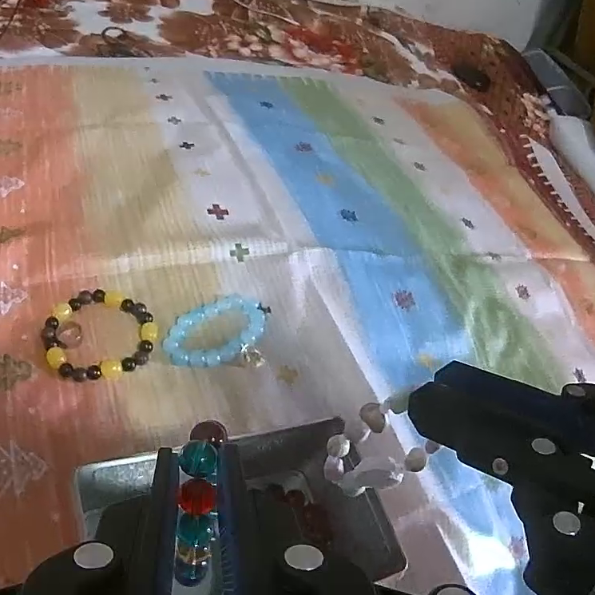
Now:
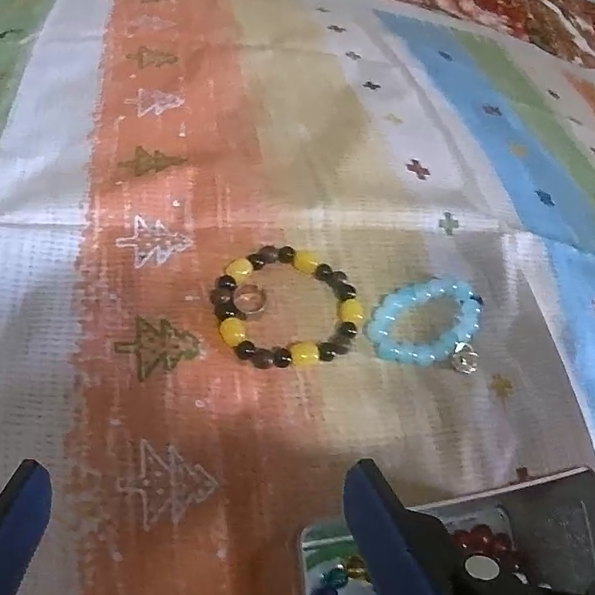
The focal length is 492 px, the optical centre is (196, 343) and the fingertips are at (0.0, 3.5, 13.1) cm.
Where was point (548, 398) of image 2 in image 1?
[335, 381]
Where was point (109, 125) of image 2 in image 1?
out of view
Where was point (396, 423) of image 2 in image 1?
[189, 412]
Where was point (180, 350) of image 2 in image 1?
[17, 374]
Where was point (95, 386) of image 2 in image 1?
out of view
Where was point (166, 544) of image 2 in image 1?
[12, 509]
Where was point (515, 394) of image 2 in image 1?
[302, 380]
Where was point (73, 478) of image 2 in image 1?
out of view
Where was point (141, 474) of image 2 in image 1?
out of view
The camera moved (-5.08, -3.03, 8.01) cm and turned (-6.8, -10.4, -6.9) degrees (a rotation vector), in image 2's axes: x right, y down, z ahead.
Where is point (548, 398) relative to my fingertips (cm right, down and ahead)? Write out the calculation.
In image 1: (335, 381)
Lens distortion: too large to triangulate
Depth by eye ≈ 23.2 cm
Right of the camera ≈ 20.5 cm
Down from the camera ≈ 3.2 cm
Offset = (right, down, depth) - fingertips = (20.5, 3.2, 23.2) - (0.0, 3.5, 13.1) = (20.5, -0.3, 10.1) cm
Between the fingers? no
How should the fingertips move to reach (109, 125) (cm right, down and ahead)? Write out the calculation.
In image 1: out of view, so can't triangulate
Depth by eye ≈ 30.9 cm
Right of the camera ≈ -6.0 cm
Down from the camera ≈ -14.9 cm
Offset = (right, down, depth) - fingertips = (-6.0, -14.9, 30.9) - (0.0, 3.5, 13.1) = (-6.0, -18.4, 17.8) cm
Between the fingers? no
